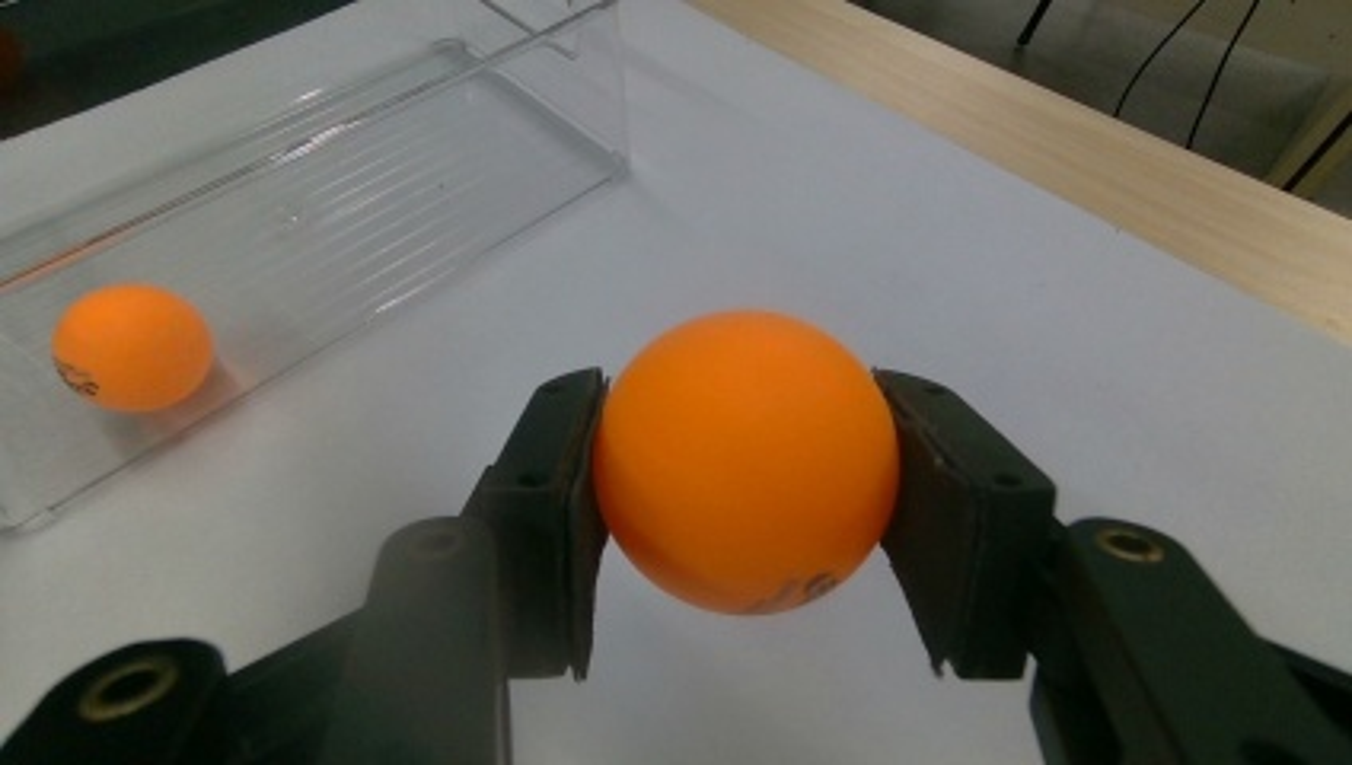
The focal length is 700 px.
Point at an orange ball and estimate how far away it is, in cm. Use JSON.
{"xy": [744, 451], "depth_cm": 7.5}
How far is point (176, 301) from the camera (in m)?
0.221
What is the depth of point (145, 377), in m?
0.210
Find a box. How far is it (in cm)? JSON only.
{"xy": [317, 215], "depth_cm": 29.0}
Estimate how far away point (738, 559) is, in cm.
7.7
